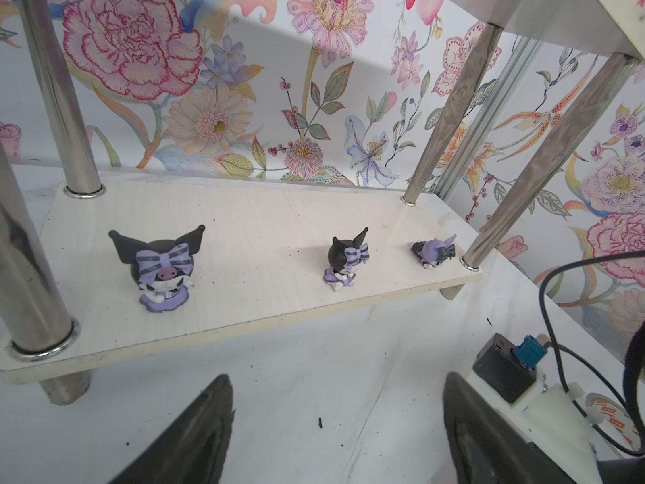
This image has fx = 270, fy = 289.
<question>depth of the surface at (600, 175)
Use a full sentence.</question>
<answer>The distance from the camera to the surface at (600, 175) comes out to 51.5 cm.</answer>
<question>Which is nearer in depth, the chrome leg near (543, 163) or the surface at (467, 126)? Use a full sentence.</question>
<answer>Between the chrome leg near (543, 163) and the surface at (467, 126), the one closer to the camera is the chrome leg near (543, 163).</answer>
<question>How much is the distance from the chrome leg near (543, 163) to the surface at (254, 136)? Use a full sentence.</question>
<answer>The estimated distance from the surface at (254, 136) to the chrome leg near (543, 163) is 46.4 cm.</answer>
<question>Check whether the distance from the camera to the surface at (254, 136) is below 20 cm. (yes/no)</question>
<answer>no</answer>
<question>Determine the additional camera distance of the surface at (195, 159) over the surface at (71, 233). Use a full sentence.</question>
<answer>How much farther the surface at (195, 159) is than the surface at (71, 233) from the camera: 26.2 cm.</answer>
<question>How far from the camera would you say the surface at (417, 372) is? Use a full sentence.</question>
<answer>Relative to the camera, the surface at (417, 372) sits at a depth of 31.9 cm.</answer>
